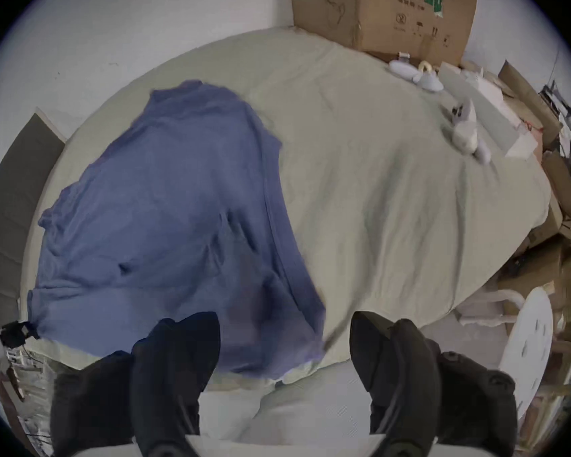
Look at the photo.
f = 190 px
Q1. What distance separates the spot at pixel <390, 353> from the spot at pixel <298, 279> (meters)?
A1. I get 0.095 meters.

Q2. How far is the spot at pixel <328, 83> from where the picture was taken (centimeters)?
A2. About 26.9 centimeters from the camera.

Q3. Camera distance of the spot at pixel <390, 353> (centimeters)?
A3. 6.9 centimeters, roughly.

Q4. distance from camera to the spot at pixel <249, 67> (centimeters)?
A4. Roughly 32.8 centimeters from the viewpoint.

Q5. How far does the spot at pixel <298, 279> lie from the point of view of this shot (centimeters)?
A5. 15.3 centimeters from the camera.

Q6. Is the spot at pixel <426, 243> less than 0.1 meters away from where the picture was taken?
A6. No

